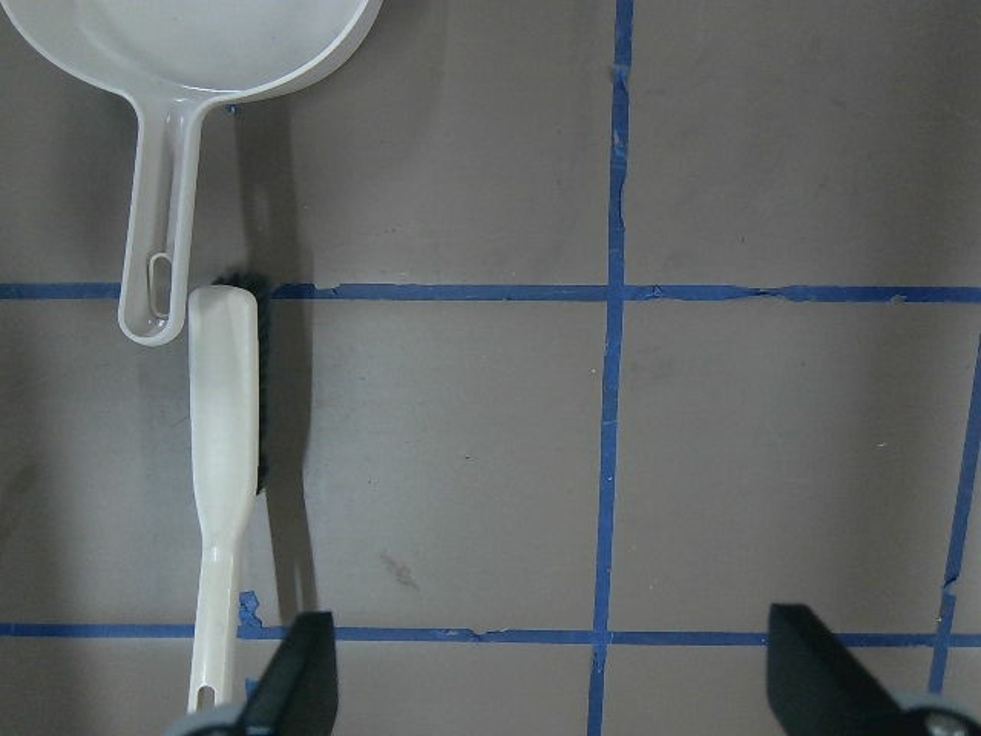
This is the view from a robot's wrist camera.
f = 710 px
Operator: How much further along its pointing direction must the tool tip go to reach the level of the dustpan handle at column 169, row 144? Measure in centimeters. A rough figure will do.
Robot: 23 centimeters
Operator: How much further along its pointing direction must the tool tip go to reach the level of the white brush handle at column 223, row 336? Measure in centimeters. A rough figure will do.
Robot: 25 centimeters
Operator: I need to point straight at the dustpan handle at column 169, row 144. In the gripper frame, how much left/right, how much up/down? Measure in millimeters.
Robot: 184 millimeters to the left and 151 millimeters up
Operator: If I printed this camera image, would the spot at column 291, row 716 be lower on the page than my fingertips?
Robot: yes
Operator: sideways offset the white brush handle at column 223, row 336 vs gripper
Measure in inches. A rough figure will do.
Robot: 7 inches to the left
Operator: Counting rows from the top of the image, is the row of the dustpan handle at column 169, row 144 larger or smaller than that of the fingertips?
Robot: smaller
